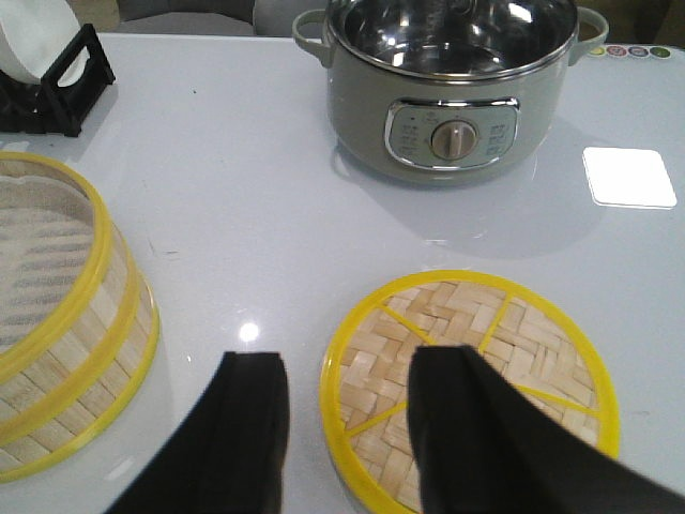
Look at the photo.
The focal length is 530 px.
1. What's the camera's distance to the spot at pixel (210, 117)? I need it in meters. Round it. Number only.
0.65
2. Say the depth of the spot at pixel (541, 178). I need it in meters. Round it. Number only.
0.57
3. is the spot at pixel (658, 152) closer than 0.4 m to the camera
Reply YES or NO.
NO.
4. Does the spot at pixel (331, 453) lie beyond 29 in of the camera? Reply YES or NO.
NO.
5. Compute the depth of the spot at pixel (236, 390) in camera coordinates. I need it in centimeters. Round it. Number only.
10
